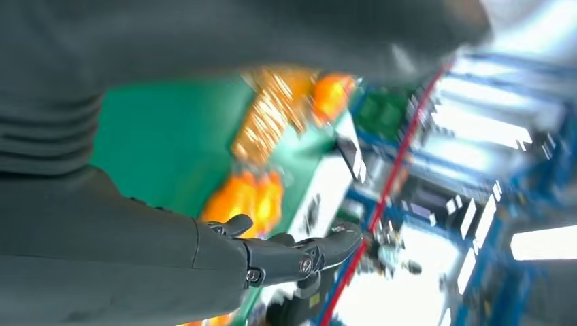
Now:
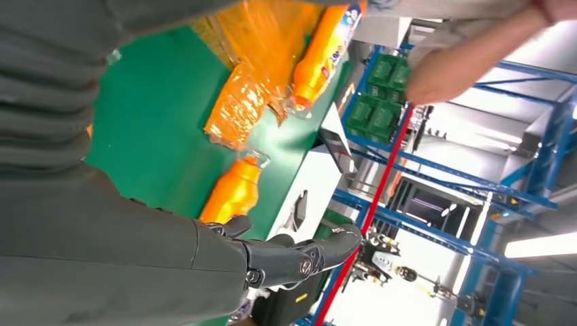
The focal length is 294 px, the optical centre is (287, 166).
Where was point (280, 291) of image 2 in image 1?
[295, 294]
